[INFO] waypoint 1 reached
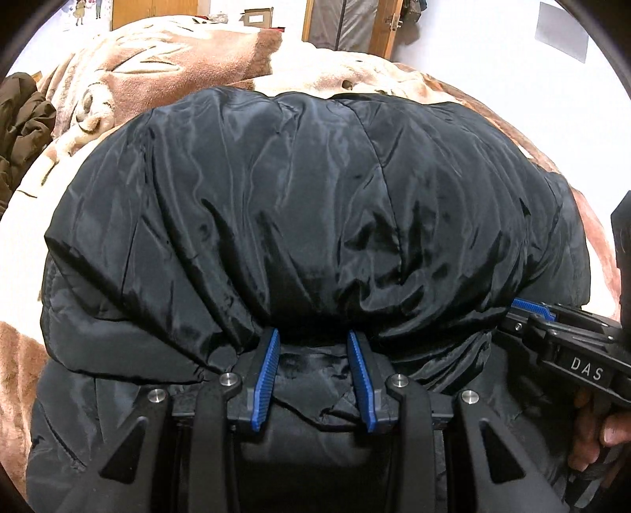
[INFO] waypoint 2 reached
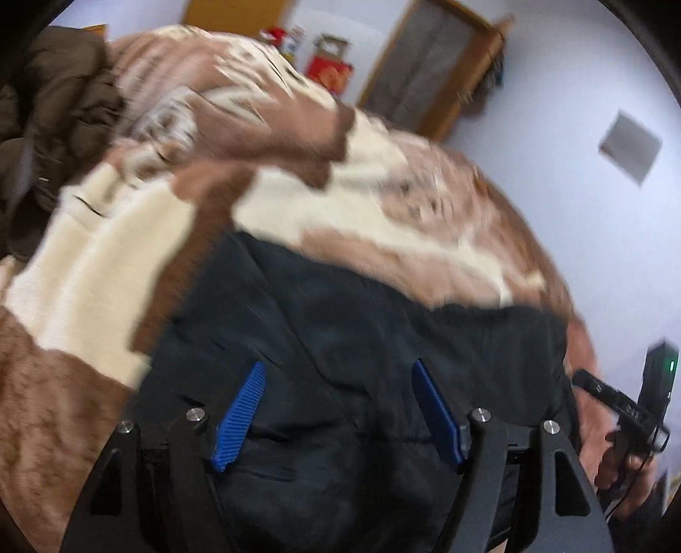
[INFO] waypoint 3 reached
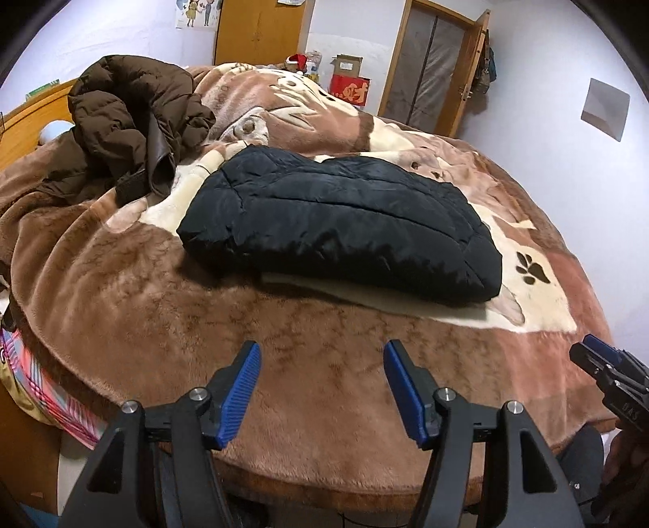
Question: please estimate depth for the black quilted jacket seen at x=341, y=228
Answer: Looks like 295 millimetres.

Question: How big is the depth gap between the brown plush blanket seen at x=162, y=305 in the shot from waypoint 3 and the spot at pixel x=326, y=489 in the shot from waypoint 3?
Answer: Estimated 95 millimetres.

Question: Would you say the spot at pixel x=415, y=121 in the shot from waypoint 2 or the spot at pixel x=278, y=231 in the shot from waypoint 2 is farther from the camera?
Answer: The spot at pixel x=415, y=121 in the shot from waypoint 2 lies farther out.

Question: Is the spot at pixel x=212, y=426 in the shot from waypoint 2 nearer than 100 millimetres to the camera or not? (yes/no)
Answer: Yes

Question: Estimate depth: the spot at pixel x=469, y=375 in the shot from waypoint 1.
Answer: I'd estimate 91 millimetres.

